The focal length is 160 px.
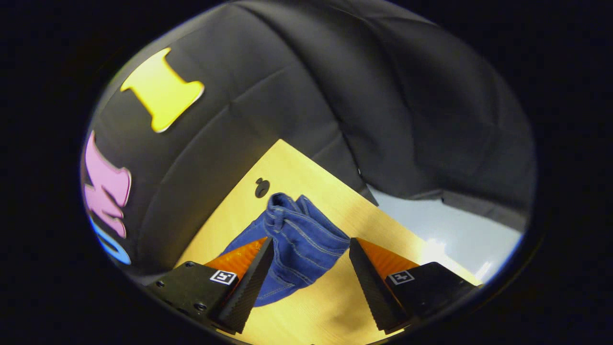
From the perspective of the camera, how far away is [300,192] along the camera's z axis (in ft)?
1.043

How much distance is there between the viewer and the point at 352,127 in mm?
538

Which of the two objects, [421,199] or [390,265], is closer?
[390,265]

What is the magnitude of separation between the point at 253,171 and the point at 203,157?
181 millimetres

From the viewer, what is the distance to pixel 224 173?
449 mm

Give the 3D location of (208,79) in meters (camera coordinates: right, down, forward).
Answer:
(-0.245, -0.273, 0.247)

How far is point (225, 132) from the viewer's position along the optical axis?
0.373 m

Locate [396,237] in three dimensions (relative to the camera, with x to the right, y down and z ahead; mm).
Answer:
(122, 95, 168)

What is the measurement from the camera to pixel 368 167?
0.710m

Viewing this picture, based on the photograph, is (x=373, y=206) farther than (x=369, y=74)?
No

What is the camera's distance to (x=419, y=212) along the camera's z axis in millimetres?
728

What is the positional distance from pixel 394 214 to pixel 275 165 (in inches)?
31.73

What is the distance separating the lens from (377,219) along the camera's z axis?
0.654 feet

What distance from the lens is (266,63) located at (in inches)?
12.27

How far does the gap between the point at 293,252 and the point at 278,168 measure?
0.899 ft

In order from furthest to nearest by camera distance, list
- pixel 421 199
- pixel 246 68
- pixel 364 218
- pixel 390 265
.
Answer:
pixel 421 199
pixel 246 68
pixel 364 218
pixel 390 265

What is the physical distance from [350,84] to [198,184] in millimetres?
583
